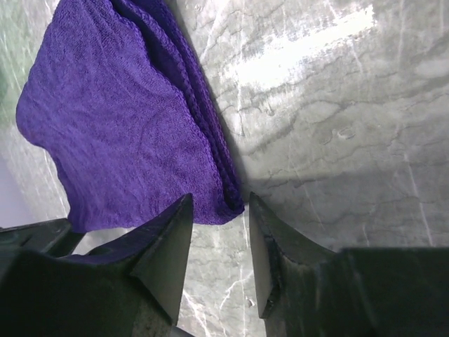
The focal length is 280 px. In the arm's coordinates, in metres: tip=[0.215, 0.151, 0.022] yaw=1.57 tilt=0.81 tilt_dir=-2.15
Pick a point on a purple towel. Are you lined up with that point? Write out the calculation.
Purple towel: at (114, 101)
Where the gripper would land if it went straight down: (224, 198)
Gap right in the picture: about -0.092 m
Gap up in the picture: about 0.041 m
Picture right, in the arm's axes = (cos(yaw), sin(yaw)) = (cos(1.57), sin(1.57)) = (0.001, 1.000)
Picture up, in the arm's axes = (-sin(yaw), cos(yaw)) = (-1.000, 0.001)
Move = gap right * picture right + gap up * picture up = -0.092 * (0.001, 1.000) + 0.041 * (-1.000, 0.001) = (-0.041, -0.092) m
Goal = tip + move = (0.215, 0.151) + (-0.041, -0.092) = (0.174, 0.059) m
Distance to move = sqrt((-0.041)^2 + (-0.092)^2) = 0.101 m
Lined up (within 0.02 m)? 0.101 >= 0.02, so no
